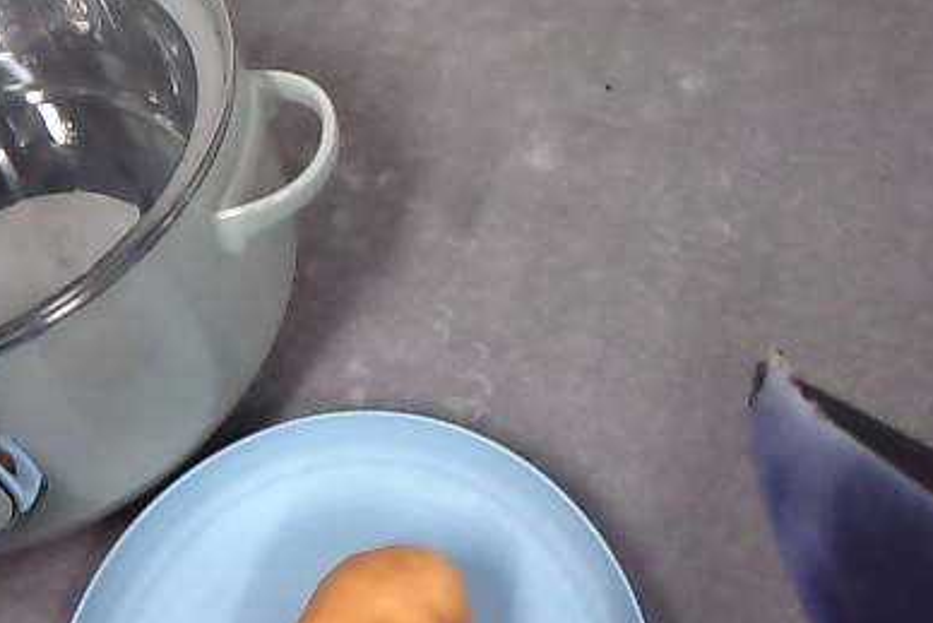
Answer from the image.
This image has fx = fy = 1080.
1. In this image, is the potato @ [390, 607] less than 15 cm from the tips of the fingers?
No.
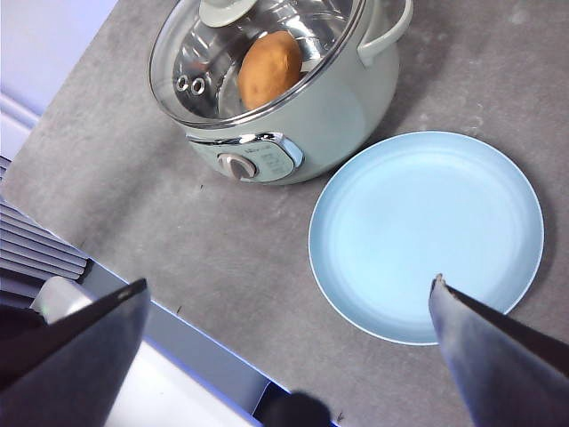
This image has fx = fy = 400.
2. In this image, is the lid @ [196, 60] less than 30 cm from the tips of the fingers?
No.
